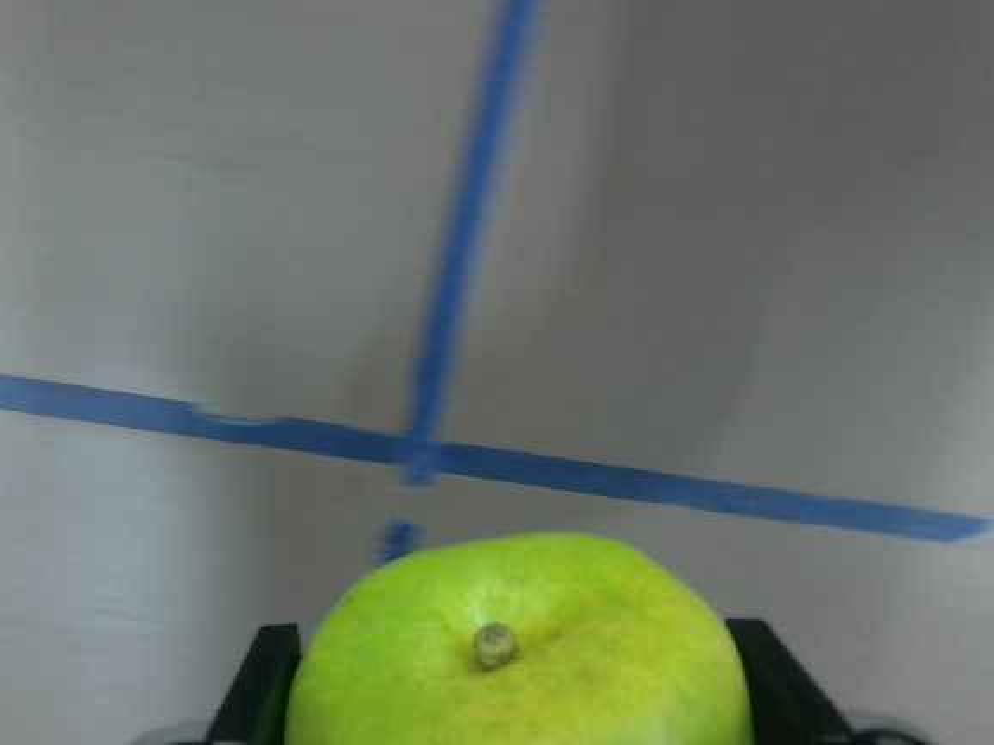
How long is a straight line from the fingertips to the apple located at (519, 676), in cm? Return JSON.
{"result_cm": 4}
